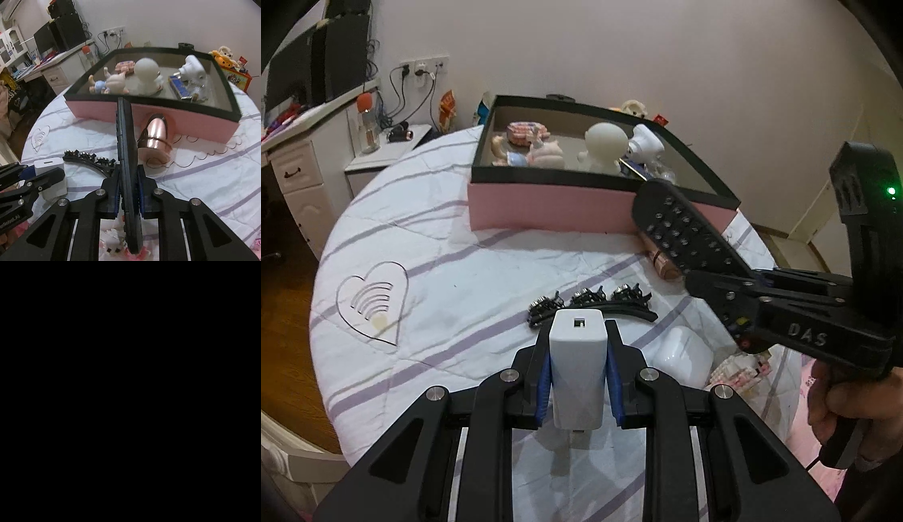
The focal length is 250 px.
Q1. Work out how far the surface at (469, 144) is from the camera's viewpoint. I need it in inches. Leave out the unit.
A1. 11.2

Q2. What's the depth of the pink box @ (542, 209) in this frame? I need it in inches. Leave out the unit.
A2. 7.7

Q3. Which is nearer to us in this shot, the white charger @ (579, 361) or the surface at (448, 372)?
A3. white charger @ (579, 361)

